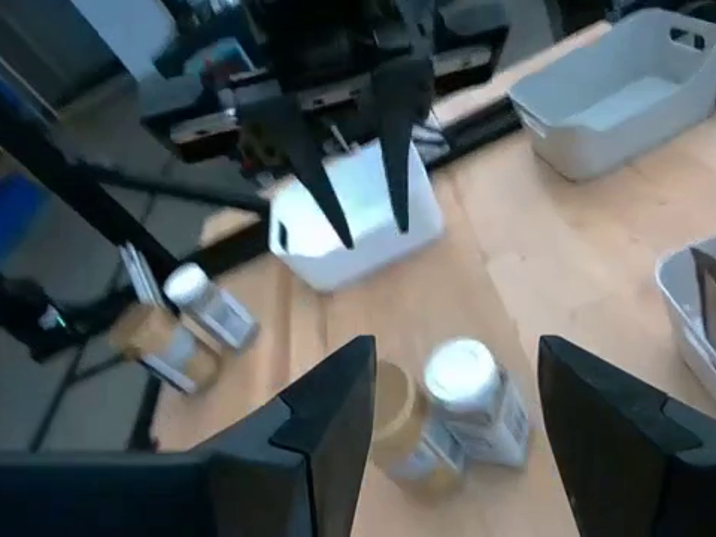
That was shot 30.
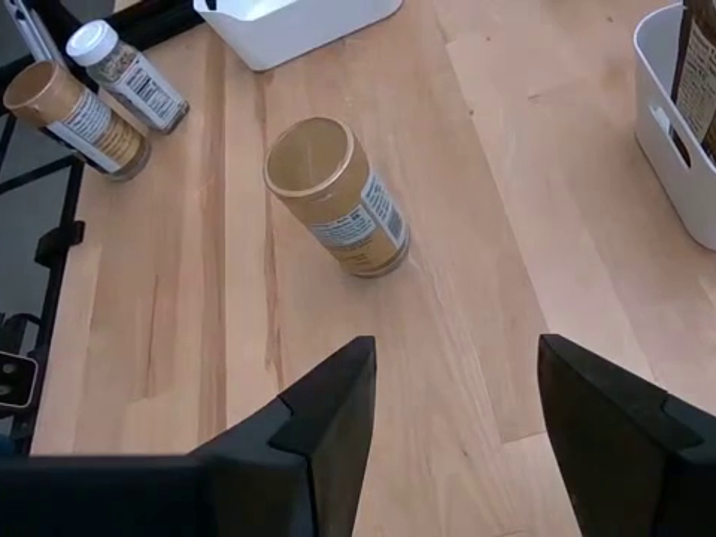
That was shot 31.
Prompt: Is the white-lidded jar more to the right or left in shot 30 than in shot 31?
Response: right

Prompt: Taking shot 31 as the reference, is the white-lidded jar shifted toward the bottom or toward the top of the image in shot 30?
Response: toward the bottom

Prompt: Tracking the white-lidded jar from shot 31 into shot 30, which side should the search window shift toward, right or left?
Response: right

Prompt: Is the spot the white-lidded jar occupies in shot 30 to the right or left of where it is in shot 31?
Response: right

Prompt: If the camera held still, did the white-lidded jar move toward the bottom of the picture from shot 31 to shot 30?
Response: yes

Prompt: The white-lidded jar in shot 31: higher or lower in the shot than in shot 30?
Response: higher

